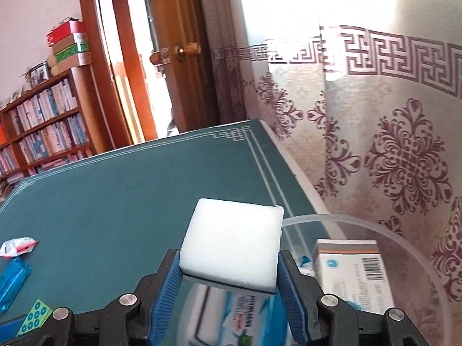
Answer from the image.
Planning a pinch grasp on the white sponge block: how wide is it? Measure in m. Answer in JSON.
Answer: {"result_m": 0.049}
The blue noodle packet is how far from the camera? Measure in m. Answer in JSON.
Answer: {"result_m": 0.120}
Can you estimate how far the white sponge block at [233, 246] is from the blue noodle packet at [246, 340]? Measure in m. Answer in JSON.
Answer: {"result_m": 0.062}
